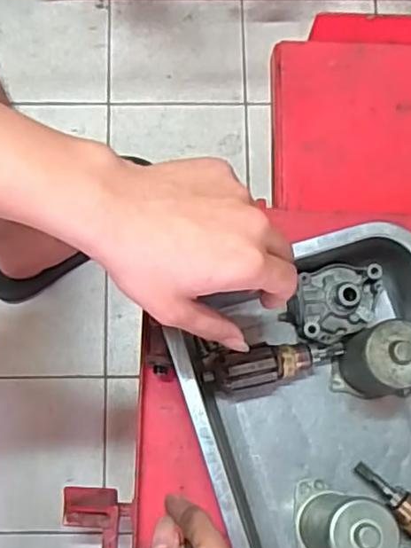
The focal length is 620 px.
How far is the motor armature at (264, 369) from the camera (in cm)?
47.8
